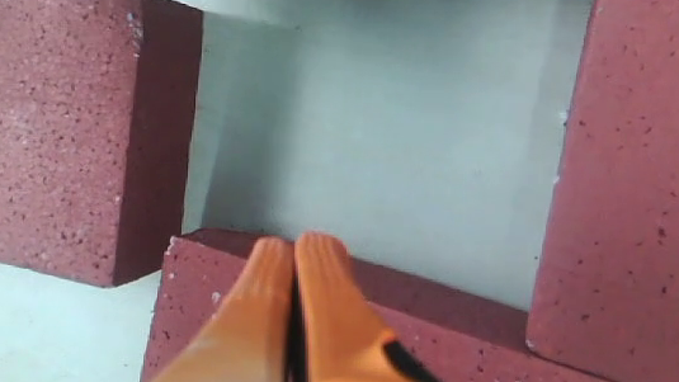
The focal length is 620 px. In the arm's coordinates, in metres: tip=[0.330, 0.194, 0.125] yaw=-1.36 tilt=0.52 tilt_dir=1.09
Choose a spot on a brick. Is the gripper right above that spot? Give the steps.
Brick: pixel (43, 136)
Going straight down, the gripper lands at: (431, 188)
Gap right in the picture ~ -0.149 m
Gap up in the picture ~ 0.017 m
Picture right, in the arm's axes = (cos(yaw), sin(yaw)) = (cos(-1.36), sin(-1.36)) = (0.209, -0.978)
Picture up, in the arm's axes = (-sin(yaw), cos(yaw)) = (0.978, 0.209)
Move = gap right * picture right + gap up * picture up = -0.149 * (0.209, -0.978) + 0.017 * (0.978, 0.209) = (-0.015, 0.149) m
New position = tip + move = (0.330, 0.194) + (-0.015, 0.149) = (0.315, 0.343) m
Length of the move = sqrt((-0.015)**2 + 0.149**2) = 0.150 m
Lined up (within 0.02 m)? 0.150 >= 0.02, so no
